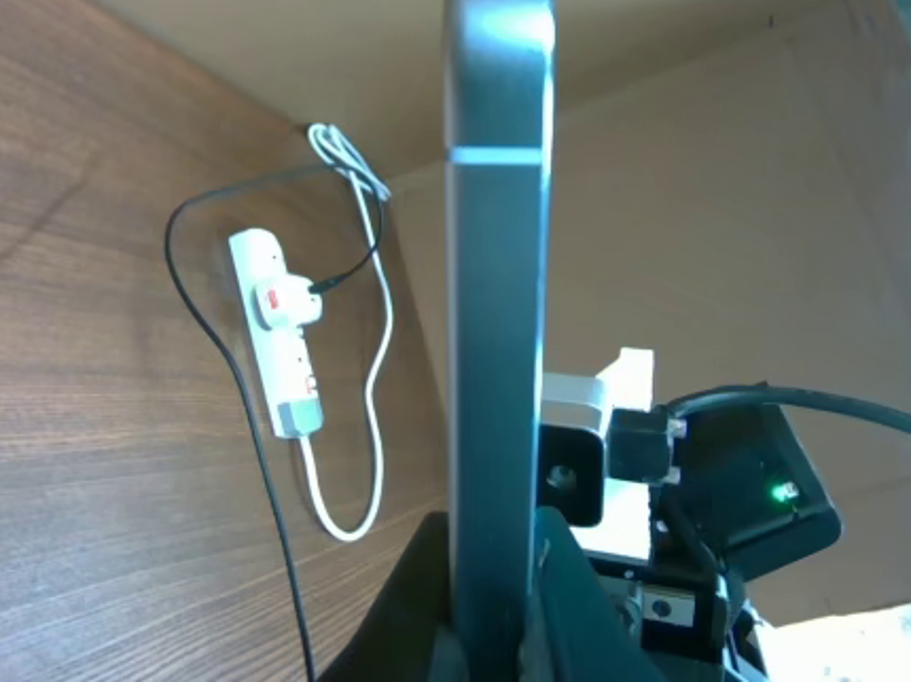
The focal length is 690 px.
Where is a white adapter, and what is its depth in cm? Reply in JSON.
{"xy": [282, 308], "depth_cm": 62.6}
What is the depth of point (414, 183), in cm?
108.6
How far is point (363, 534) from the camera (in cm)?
72.2
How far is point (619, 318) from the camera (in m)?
0.97
